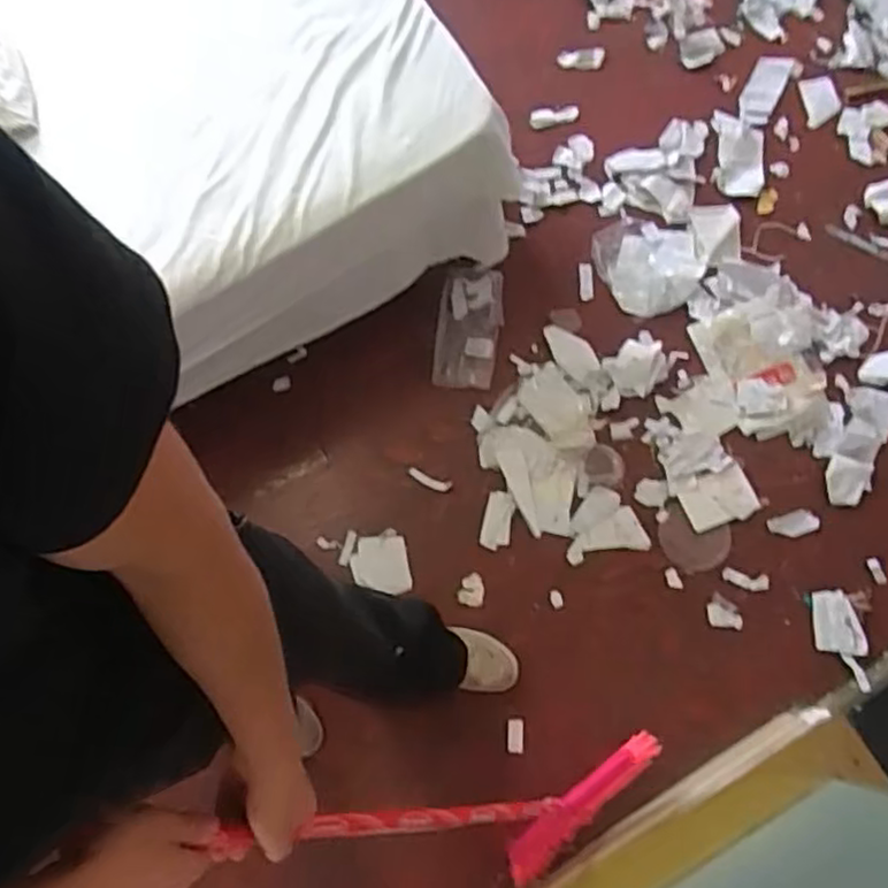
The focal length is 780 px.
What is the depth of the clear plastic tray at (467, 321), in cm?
166.6
